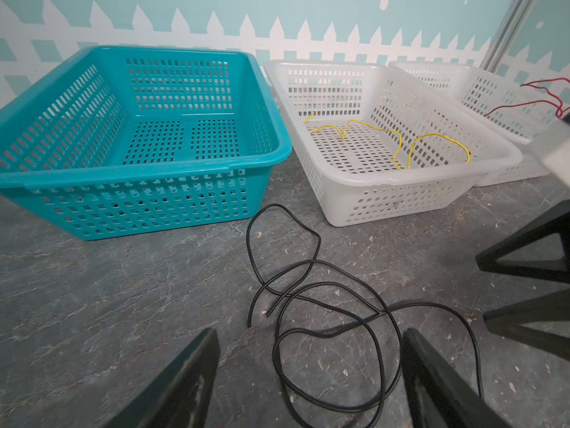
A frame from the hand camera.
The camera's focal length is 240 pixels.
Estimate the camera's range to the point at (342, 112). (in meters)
approximately 0.502 meters
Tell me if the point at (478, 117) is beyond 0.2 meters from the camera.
yes
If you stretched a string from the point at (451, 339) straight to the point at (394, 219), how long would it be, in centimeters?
approximately 15.0 centimeters
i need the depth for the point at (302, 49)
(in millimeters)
approximately 514 millimeters
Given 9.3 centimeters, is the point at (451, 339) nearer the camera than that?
no
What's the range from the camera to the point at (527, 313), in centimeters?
approximately 14.0 centimeters
